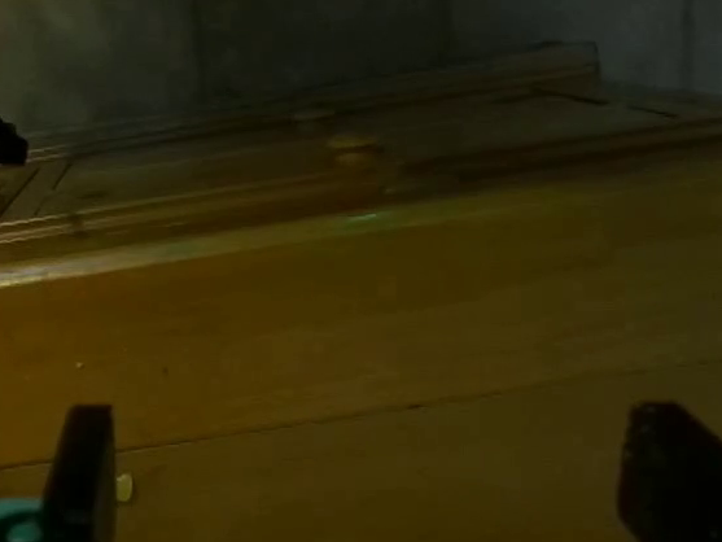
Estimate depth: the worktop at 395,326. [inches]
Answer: From the viewpoint of this photo, the worktop at 395,326 is 15.8 inches away.
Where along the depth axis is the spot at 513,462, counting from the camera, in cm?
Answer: The spot at 513,462 sits 43.0 centimeters from the camera.
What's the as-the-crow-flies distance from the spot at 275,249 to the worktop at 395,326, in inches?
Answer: As the crow flies, the spot at 275,249 to the worktop at 395,326 is 2.4 inches.
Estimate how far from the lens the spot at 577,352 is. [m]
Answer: The range from the camera to the spot at 577,352 is 0.422 meters.
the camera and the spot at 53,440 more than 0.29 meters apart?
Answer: Yes
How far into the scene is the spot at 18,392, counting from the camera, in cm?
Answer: Looking through the camera, the spot at 18,392 is about 37.6 centimeters away.
